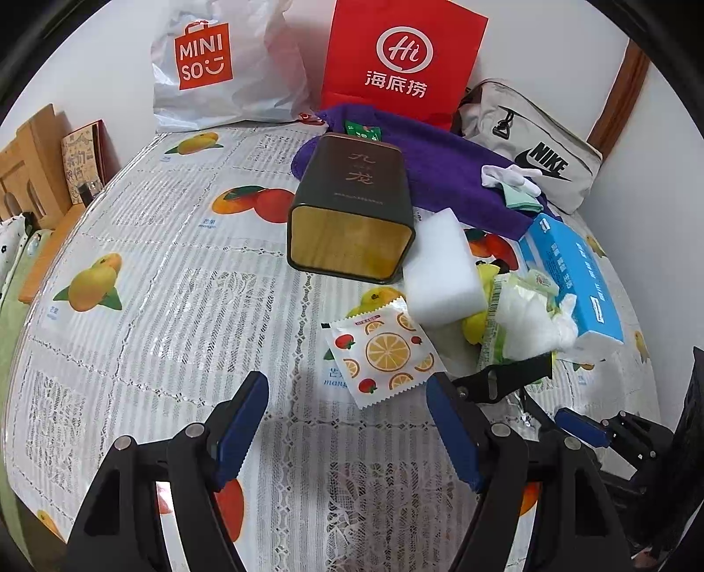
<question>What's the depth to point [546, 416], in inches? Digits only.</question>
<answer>6.3</answer>
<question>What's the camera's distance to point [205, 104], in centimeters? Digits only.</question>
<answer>26.2</answer>
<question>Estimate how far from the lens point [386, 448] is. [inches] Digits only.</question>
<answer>5.6</answer>
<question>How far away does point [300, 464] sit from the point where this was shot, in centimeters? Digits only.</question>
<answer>12.9</answer>
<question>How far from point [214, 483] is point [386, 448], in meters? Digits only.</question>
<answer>0.108</answer>
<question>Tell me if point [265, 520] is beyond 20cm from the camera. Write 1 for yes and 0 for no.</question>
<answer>0</answer>
